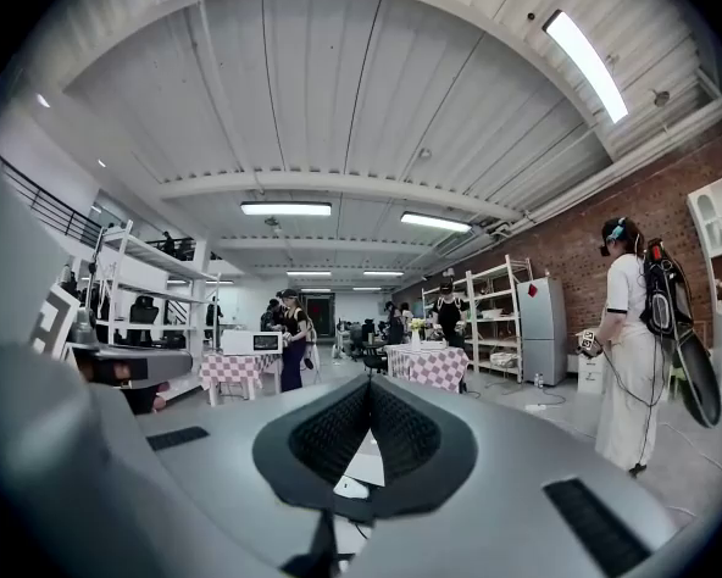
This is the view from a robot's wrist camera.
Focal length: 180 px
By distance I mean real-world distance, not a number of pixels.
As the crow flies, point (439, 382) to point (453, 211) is 2.73 meters.
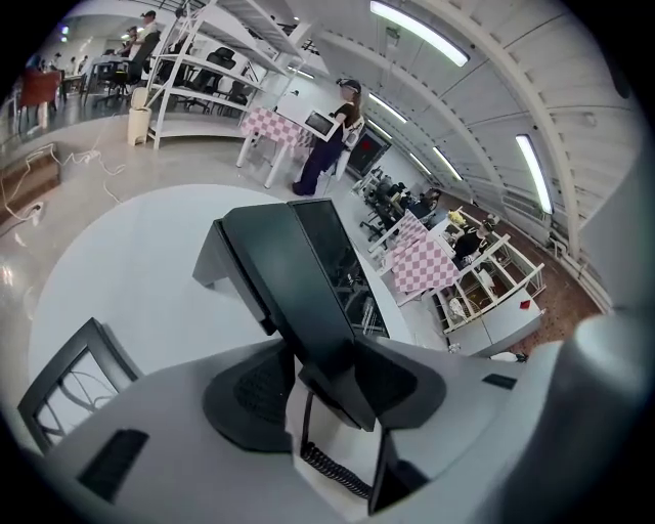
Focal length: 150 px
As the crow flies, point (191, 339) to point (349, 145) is 2.02 meters.
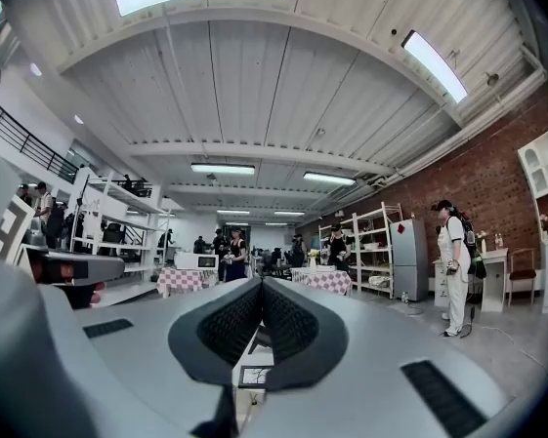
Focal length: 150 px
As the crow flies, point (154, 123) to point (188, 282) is 2.48 meters.
